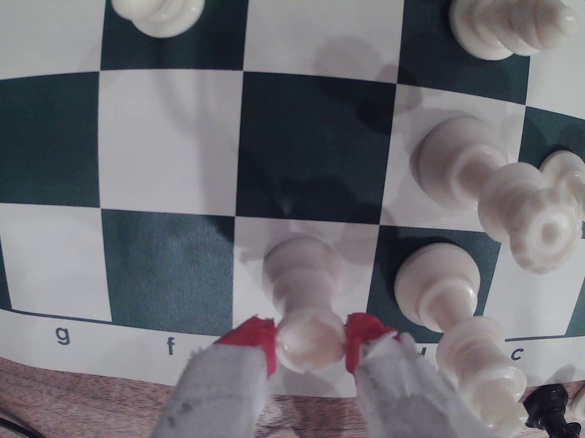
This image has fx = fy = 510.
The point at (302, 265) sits 12.2 cm from the camera.
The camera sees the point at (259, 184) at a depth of 12.5 cm.
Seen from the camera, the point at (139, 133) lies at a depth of 11.9 cm.
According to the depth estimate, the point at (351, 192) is 12.6 cm from the camera.
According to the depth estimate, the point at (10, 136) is 11.7 cm from the camera.
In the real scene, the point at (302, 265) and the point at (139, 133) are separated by 5.3 cm, point to point.
